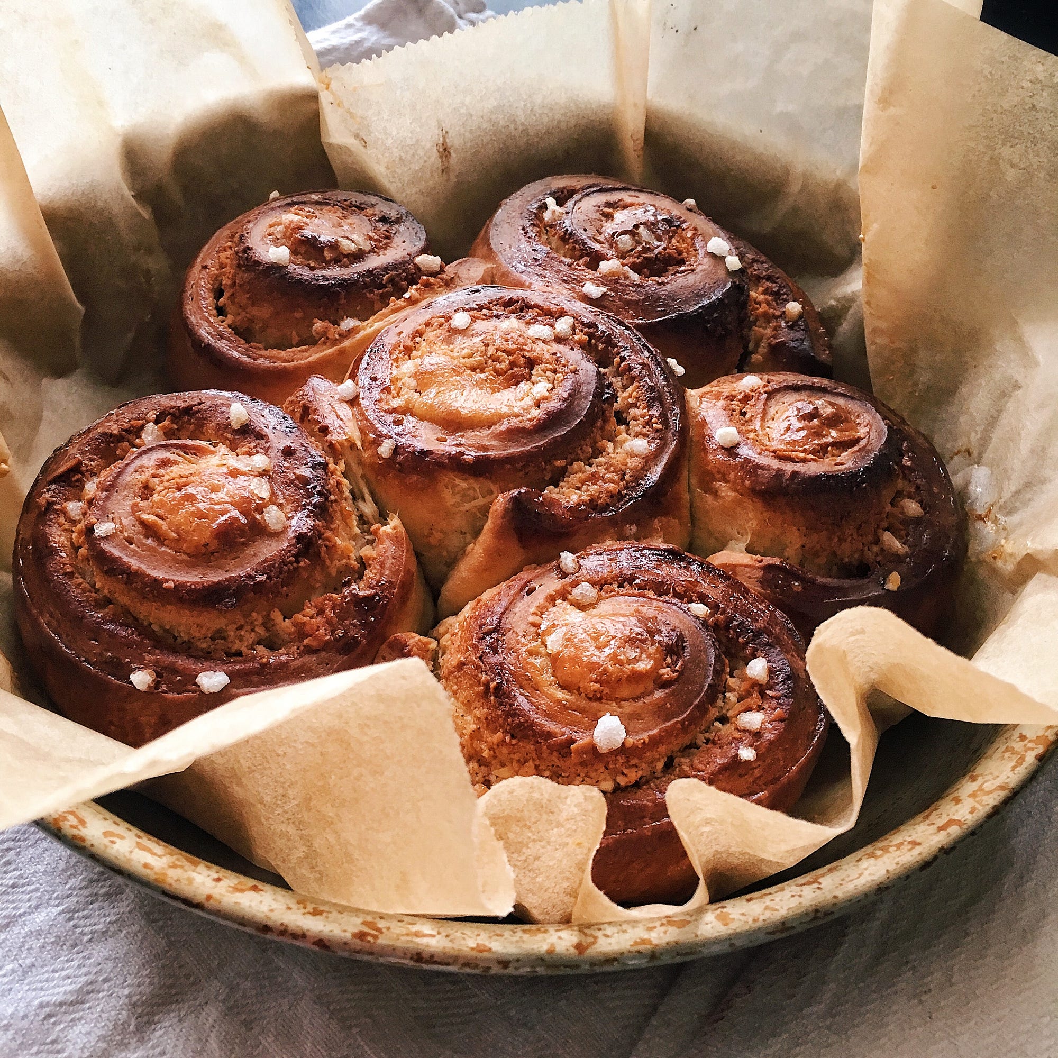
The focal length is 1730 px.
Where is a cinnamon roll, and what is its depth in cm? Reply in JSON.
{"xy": [201, 565], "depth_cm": 39.2}
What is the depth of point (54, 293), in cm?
46.8
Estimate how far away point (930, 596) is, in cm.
42.4
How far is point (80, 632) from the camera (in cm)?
38.8
